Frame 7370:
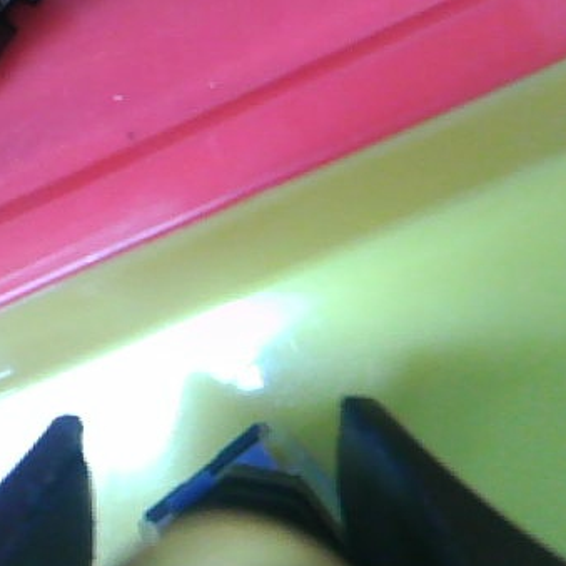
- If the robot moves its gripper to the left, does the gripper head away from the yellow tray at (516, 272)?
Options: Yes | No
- Yes
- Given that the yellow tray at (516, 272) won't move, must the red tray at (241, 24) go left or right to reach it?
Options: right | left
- right
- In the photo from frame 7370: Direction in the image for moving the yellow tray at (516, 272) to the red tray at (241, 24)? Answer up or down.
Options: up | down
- up
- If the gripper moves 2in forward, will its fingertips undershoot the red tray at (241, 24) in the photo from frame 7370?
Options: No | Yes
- Yes
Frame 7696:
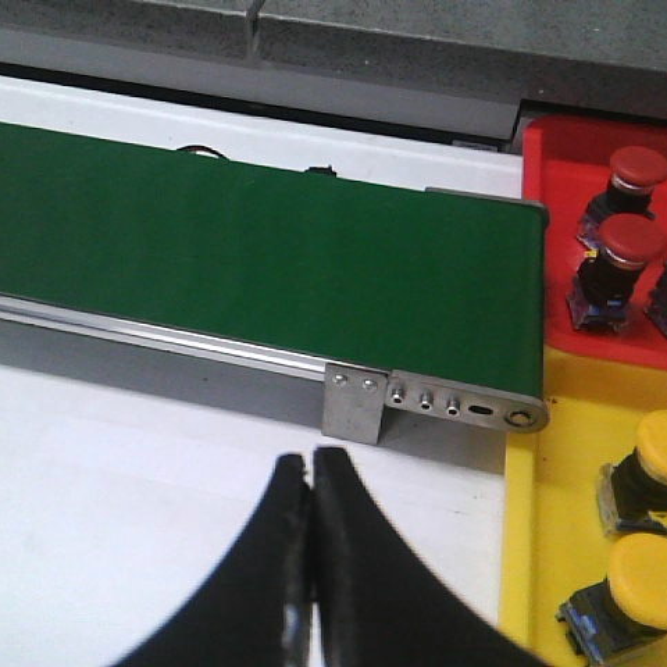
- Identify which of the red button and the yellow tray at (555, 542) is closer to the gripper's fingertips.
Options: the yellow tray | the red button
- the yellow tray
